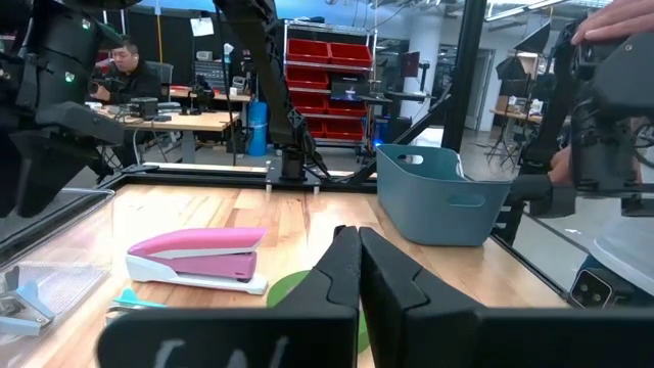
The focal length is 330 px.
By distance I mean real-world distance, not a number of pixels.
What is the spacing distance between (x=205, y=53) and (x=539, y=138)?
15.163 ft

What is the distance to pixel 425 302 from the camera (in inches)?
2.39

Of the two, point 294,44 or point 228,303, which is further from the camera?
point 294,44

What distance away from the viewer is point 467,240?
21.52 inches

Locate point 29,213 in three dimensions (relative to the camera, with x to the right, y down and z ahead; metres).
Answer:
(-0.271, 0.023, 0.295)

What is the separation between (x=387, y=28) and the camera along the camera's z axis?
4.419 metres

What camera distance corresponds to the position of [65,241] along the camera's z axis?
47.6 cm

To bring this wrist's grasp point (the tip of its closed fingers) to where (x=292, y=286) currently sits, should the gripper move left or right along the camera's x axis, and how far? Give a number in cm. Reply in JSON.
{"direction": "left", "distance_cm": 5.3}

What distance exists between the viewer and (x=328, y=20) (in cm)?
449.4

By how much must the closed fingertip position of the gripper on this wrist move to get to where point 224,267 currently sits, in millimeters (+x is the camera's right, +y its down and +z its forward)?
(-135, 76, 281)

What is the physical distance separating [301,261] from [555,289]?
0.349 metres

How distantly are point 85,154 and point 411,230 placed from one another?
44.7 centimetres

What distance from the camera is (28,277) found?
393 mm

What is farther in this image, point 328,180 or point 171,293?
point 328,180

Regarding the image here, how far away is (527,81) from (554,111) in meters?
4.518

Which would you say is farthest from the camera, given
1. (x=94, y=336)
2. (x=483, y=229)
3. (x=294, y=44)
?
(x=294, y=44)

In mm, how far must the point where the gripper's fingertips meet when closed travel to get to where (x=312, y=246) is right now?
419

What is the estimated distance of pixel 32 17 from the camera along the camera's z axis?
0.980ft

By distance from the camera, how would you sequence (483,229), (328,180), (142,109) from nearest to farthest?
(483,229)
(328,180)
(142,109)

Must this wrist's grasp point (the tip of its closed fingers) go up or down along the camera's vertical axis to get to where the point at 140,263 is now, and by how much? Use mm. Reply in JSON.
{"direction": "down", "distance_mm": 72}

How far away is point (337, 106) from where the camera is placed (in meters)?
4.615

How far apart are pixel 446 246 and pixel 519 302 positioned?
0.150 meters

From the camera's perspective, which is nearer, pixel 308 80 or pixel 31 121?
pixel 31 121

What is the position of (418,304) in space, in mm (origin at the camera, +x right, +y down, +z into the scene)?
(16, 21, 61)

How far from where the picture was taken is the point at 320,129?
15.826 ft

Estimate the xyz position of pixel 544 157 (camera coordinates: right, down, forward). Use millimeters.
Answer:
(518, -70, 793)

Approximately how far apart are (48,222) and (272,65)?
438 millimetres
